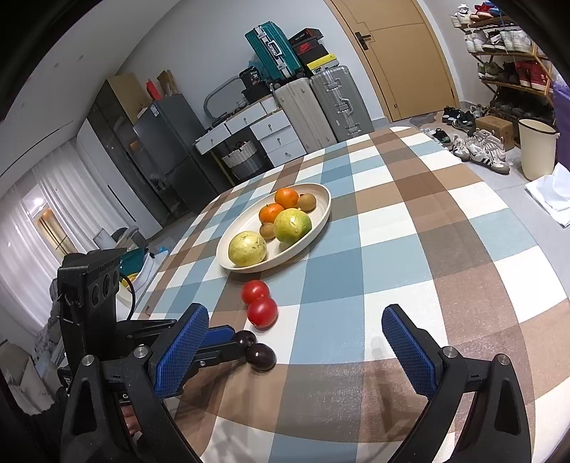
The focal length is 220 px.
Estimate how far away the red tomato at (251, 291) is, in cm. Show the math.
Actual size ≈ 3.2 cm
Opposite edges: (240, 296), (267, 285)
Apparent size = √((267 - 240)² + (296 - 285)²) = 29 px
Distance from the camera = focal length × actual size / apparent size = 220 × 3.2 / 29 = 24.3 cm
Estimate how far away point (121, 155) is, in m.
2.095
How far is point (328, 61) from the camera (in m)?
1.316
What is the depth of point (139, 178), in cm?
233.8
